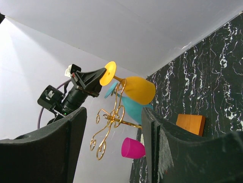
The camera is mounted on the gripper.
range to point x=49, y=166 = 0.069m
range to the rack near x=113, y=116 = 0.435m
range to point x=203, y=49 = 0.651m
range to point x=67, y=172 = 0.093m
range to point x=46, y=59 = 0.867m
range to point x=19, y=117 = 0.736m
